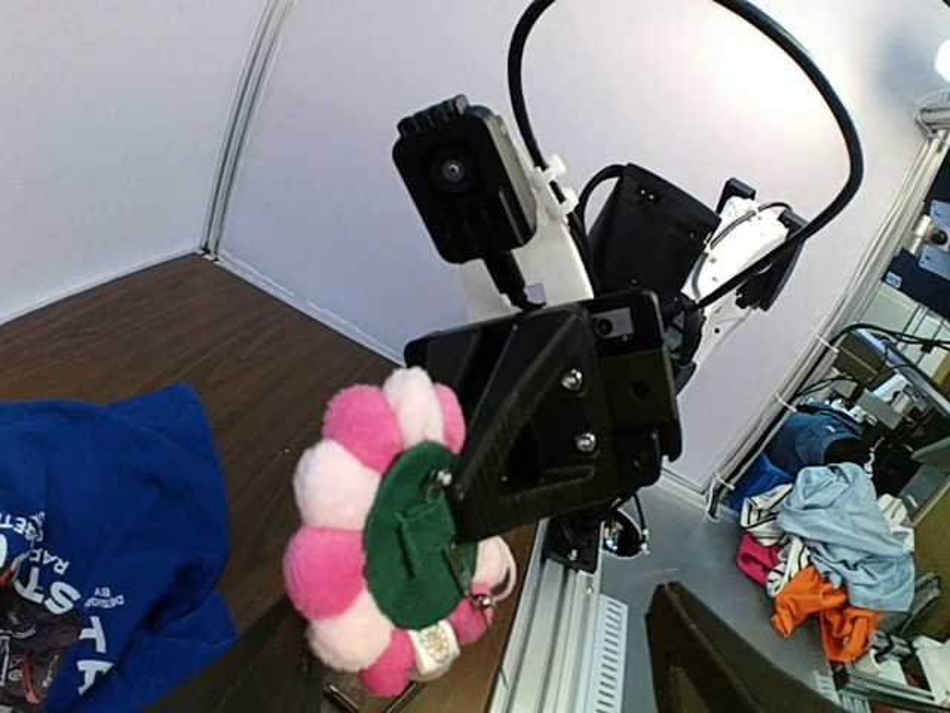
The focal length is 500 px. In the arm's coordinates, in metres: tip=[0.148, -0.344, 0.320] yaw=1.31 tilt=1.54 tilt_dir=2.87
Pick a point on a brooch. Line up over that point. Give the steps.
Brooch: pixel (389, 536)
Spot straight below the gripper: (469, 659)
Offset right in the image ≈ -0.024 m
Offset up in the image ≈ 0.006 m
Image right, in the arm's axes = (cos(yaw), sin(yaw)) = (cos(1.31), sin(1.31)) = (0.258, 0.966)
Image up, in the arm's axes = (-sin(yaw), cos(yaw)) = (-0.966, 0.258)
Move = offset right * image right + offset up * image up = -0.024 * (0.258, 0.966) + 0.006 * (-0.966, 0.258) = (-0.012, -0.022) m
Goal = tip + move = (0.148, -0.344) + (-0.012, -0.022) = (0.136, -0.366) m
Distance to move = sqrt((-0.012)^2 + (-0.022)^2) = 0.025 m
Lined up to begin with (within 0.02 m)? 0.025 >= 0.02, so no
